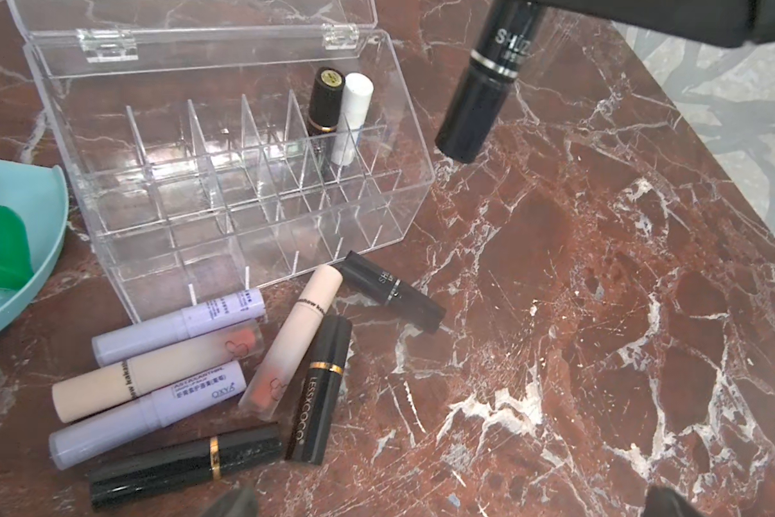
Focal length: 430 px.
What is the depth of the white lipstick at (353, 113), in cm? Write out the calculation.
Real size ≈ 6.9 cm
Endpoints: (343, 167), (361, 73)
Apparent size = √((361 − 343)² + (167 − 73)²) = 96 px
Distance from the camera = focal length × real size ÷ apparent size = 430 × 6.9 ÷ 96 = 30.9 cm
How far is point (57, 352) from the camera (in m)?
0.219
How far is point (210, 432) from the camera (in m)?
0.228
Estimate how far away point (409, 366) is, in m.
0.287
